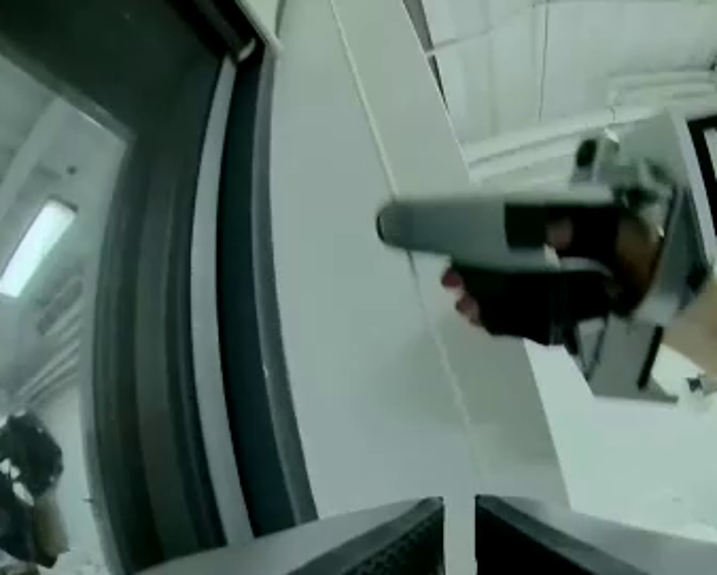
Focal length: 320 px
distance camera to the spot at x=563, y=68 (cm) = 143.2
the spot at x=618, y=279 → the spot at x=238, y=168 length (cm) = 43.0
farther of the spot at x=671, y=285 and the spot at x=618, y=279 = spot at x=618, y=279
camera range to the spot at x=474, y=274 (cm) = 16.8
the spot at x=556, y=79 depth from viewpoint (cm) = 149.6
